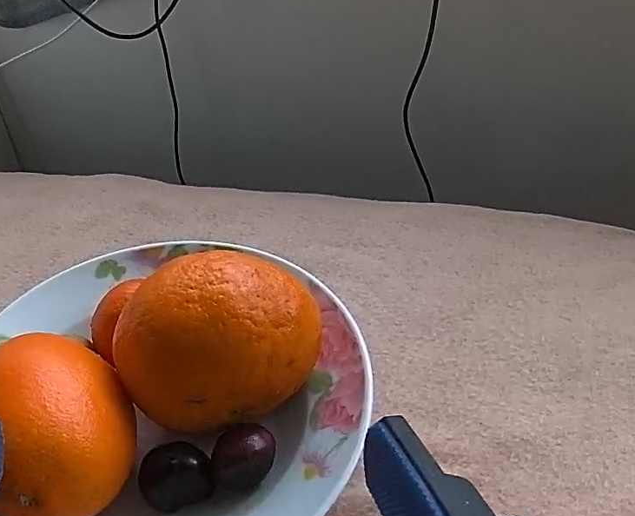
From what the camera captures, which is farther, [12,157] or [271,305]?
[12,157]

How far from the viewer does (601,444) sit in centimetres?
19.1

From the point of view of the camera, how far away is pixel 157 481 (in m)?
0.16

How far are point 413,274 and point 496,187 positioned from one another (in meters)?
0.21

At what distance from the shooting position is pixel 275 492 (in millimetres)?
165

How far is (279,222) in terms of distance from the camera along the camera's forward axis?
1.066 ft

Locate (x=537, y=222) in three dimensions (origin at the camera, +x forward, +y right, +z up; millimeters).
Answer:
(312, 138, 22)

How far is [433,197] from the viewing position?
0.47 metres

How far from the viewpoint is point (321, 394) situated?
0.20m

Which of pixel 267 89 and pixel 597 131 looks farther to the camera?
pixel 267 89

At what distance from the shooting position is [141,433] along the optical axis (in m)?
0.19

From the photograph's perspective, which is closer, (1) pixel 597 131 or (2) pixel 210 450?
(2) pixel 210 450

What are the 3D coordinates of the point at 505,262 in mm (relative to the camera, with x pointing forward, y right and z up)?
(284, 105, -2)

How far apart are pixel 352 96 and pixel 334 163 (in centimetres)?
6.6

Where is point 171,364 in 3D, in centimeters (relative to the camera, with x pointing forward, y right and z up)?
(15.9, -4.4, -3.3)

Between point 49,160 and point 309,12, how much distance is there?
378mm

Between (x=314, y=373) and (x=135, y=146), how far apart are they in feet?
1.34

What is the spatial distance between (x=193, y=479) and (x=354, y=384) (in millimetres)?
66

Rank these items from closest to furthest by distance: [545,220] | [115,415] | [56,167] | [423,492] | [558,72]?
[423,492]
[115,415]
[545,220]
[558,72]
[56,167]

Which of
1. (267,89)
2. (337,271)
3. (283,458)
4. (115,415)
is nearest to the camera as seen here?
(115,415)

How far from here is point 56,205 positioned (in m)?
0.35

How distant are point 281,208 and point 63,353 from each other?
19.7cm

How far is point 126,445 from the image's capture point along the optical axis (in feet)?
0.52
